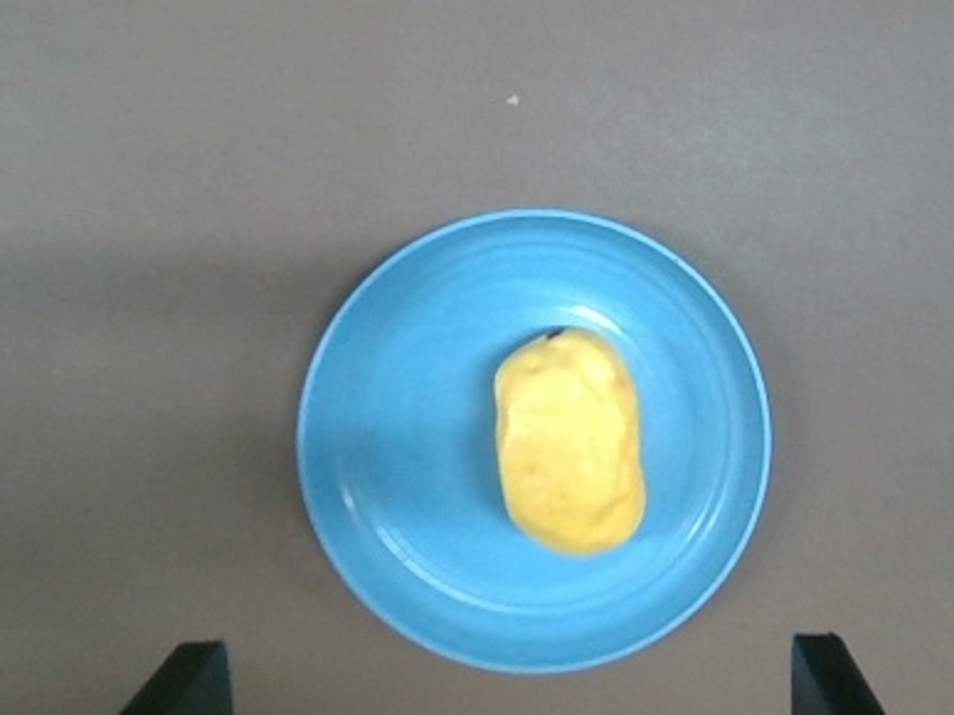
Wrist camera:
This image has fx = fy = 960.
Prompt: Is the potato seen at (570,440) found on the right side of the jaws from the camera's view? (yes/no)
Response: Yes

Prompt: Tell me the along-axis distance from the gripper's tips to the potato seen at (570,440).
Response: Close to 20.3 cm.

